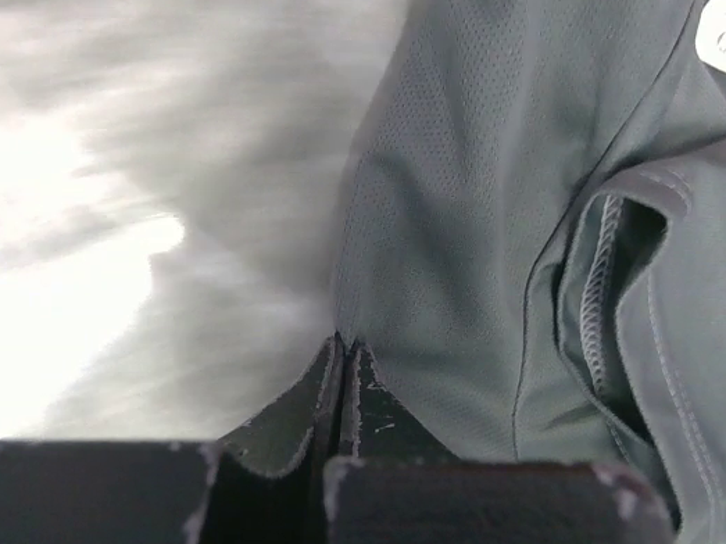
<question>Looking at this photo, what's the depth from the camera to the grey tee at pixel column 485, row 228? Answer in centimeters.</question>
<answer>15</answer>
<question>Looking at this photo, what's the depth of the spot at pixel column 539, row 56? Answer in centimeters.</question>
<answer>15</answer>
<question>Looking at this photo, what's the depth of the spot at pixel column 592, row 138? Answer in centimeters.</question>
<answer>16</answer>
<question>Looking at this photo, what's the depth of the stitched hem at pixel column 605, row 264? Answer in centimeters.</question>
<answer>17</answer>
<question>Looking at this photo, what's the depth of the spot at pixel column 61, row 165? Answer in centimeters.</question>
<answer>13</answer>
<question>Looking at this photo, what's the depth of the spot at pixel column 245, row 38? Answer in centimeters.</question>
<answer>13</answer>
